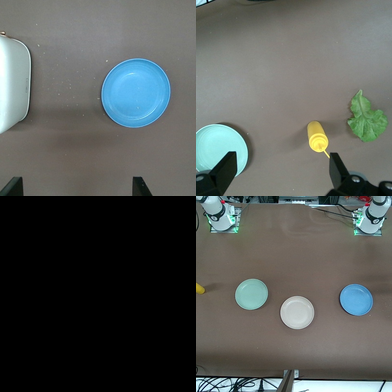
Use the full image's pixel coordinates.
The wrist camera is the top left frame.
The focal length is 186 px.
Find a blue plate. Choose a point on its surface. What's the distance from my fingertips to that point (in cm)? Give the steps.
Where the fingertips would meet: at (78, 180), depth: about 16.4 cm
Blue plate: at (135, 93), depth: about 54.7 cm
Forward = object depth - fingertip depth = 54.7 - 16.4 = 38.3 cm
Right of the fingertips: about 14.5 cm
Down from the fingertips: about -11.3 cm
Distance = sqrt(forward^2 + right^2 + down^2) = sqrt(38.3^2 + 14.5^2 + (-11.3)^2) = 42.5 cm
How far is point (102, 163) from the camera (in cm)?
59.9
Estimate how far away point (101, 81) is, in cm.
54.2
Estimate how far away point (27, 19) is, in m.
0.50
